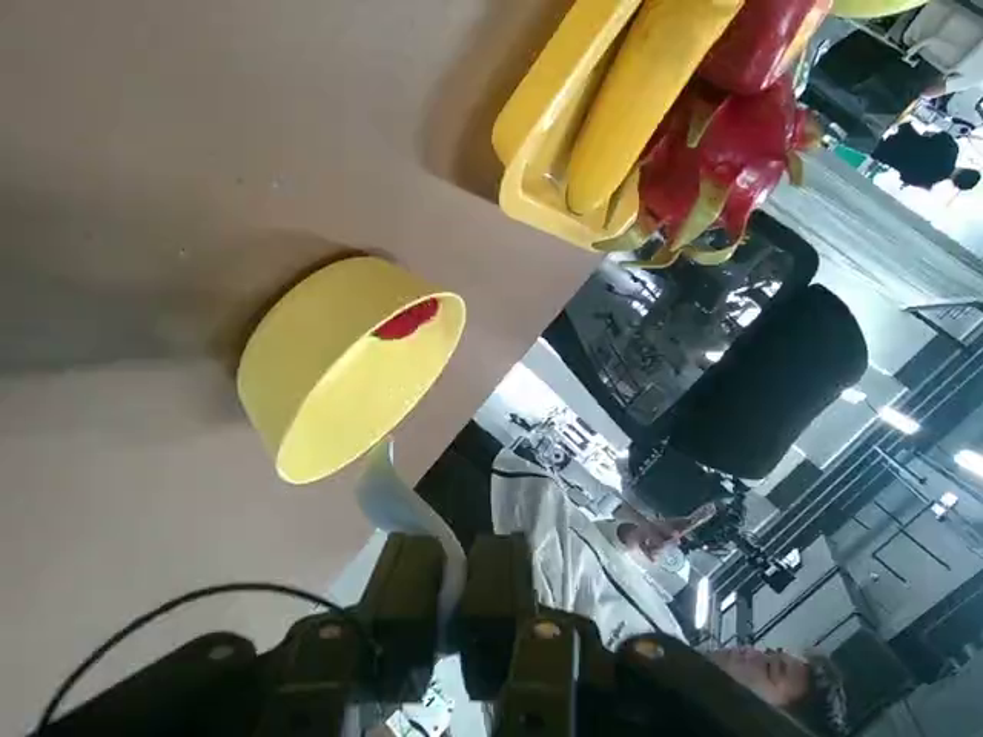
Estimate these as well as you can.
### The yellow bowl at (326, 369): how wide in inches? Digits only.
3.8

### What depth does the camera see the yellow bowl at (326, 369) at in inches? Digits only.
9.0

